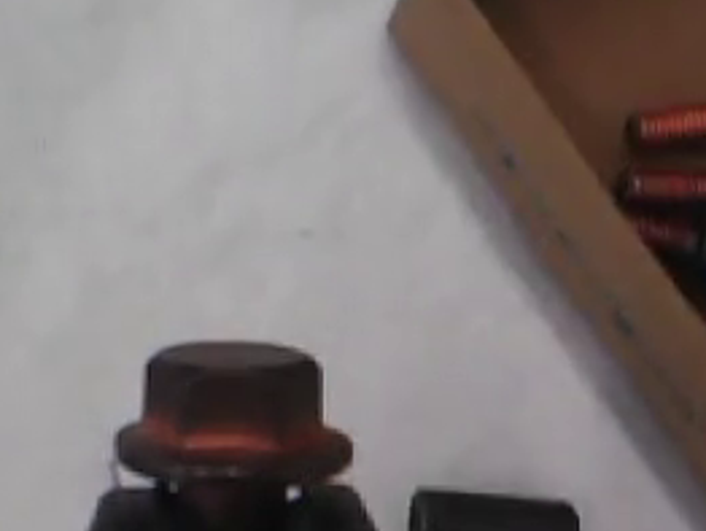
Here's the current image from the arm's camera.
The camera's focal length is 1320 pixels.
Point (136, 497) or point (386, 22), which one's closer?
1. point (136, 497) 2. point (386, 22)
1.
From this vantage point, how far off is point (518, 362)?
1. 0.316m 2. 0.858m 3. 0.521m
1.
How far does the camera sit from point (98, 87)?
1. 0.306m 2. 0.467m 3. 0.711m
1.
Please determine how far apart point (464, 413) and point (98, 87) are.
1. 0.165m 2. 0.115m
2.
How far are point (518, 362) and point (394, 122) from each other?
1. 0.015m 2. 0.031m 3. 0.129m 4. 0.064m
4.
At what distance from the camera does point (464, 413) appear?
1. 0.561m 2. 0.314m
2.
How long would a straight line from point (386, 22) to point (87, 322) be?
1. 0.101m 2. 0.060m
1.
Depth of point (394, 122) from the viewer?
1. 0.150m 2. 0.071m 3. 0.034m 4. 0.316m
4.
